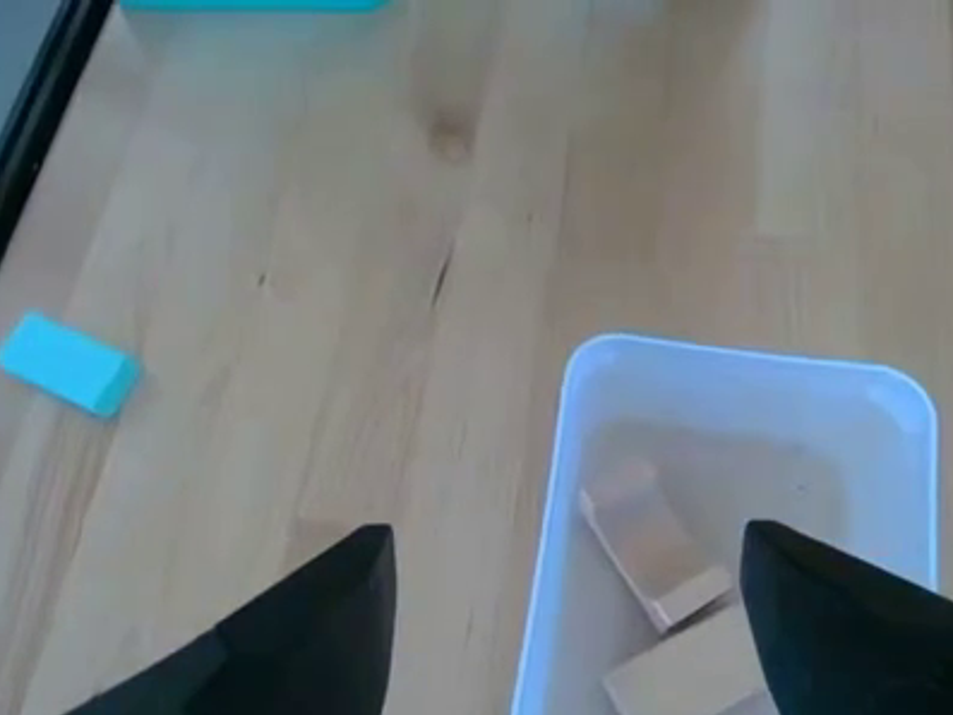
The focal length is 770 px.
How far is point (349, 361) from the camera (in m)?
0.363
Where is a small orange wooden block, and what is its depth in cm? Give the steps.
Pixel: (678, 579)
Edge pixels: (608, 472), (697, 608)
Span in pixels = √((697 − 608)² + (608 − 472)²) = 163 px
Actual span ≈ 6.6 cm
Distance = focal length × actual span / span in pixels = 770 × 6.6 / 163 = 31.2 cm
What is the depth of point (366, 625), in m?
0.085
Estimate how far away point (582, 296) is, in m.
0.365
